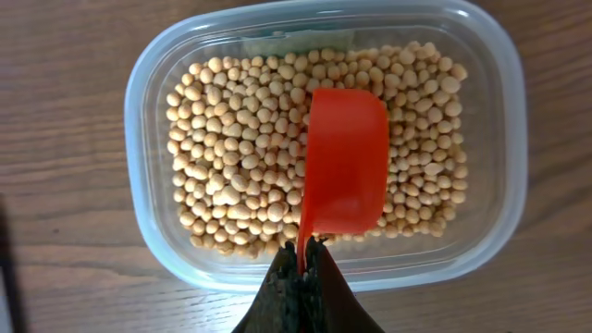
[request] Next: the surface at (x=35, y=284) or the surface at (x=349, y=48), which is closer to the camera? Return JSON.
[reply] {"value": "surface at (x=349, y=48)"}
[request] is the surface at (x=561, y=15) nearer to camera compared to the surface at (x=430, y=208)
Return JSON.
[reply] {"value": false}
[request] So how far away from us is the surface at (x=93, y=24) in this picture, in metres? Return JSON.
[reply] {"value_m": 0.191}
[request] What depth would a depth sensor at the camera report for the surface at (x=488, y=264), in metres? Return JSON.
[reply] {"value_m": 0.196}
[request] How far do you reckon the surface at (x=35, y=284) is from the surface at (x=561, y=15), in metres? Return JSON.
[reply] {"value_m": 0.385}
